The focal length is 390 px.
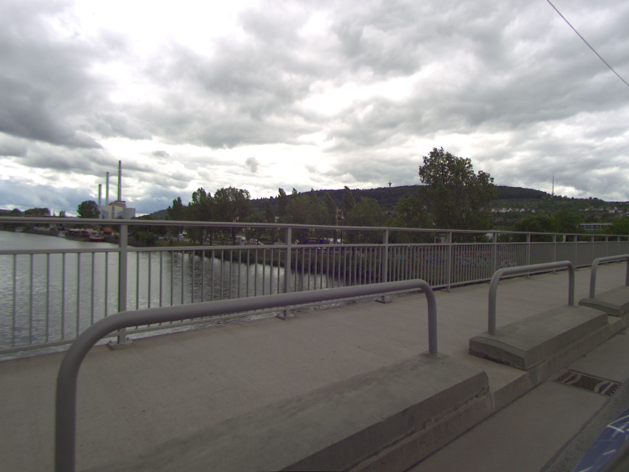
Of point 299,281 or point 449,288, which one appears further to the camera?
point 449,288

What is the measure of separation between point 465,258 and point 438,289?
1.22m

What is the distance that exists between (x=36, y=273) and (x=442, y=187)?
269 ft

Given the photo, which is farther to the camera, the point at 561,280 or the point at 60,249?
the point at 561,280

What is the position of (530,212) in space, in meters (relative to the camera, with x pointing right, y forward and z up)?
(40.55, 73.92, 4.16)

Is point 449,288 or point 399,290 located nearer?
point 399,290

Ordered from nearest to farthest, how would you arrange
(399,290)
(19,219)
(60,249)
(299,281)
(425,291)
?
(19,219) < (60,249) < (299,281) < (399,290) < (425,291)

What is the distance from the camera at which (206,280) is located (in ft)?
15.7

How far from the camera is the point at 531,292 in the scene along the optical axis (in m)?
8.51

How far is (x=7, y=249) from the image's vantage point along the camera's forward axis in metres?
3.46

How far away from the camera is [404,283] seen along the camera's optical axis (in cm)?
749

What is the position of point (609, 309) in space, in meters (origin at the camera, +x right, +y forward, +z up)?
(5.09, 6.86, -1.21)

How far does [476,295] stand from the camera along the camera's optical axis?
26.0ft

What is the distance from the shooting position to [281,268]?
18.4ft

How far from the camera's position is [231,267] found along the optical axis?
17.3 feet

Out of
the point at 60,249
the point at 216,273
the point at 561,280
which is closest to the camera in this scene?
the point at 60,249

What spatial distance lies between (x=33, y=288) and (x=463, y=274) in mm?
8093

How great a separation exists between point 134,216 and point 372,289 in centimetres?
418

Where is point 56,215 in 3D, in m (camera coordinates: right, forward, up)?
(-2.47, 3.68, 0.19)

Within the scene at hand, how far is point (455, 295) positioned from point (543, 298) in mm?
1735

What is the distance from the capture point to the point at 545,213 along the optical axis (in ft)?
238

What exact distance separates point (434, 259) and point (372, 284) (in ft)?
6.67

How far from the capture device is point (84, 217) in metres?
3.85
